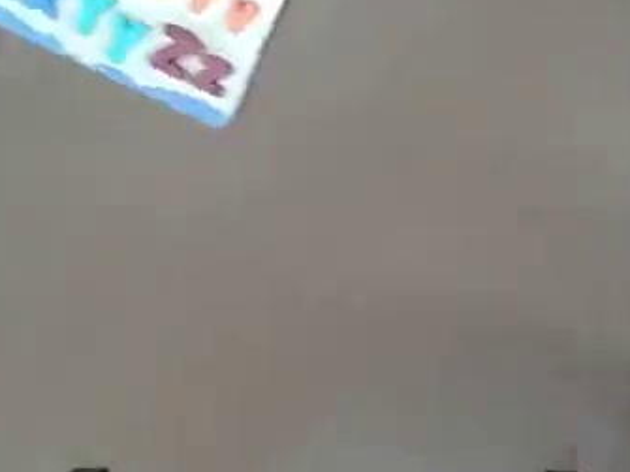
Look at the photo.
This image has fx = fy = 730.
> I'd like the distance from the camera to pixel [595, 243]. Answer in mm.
507 mm
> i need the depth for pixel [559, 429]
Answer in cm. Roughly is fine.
54 cm
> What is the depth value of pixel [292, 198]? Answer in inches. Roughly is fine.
21 in
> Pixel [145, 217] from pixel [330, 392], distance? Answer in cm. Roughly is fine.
19 cm
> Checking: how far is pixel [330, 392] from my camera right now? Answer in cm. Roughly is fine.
55 cm
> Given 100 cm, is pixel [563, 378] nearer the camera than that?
yes
